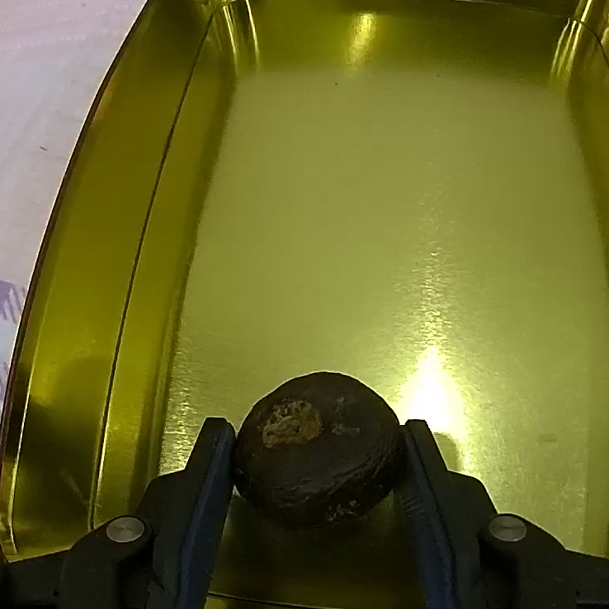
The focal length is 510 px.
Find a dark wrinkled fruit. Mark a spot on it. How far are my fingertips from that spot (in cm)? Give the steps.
Where the fingertips would meet: at (315, 435), depth ≈ 13.1 cm
Dark wrinkled fruit: at (317, 455), depth ≈ 10.3 cm
Ahead = object depth - fingertip depth = 10.3 - 13.1 = -2.8 cm
Right of the fingertips ≈ 0.0 cm
Down from the fingertips ≈ -0.3 cm
Straight-line distance = √(ahead² + right² + down²) = √((-2.8)² + 0.0² + (-0.3)²) = 2.8 cm
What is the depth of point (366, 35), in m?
0.19
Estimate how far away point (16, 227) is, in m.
0.17
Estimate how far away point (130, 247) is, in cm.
14.9
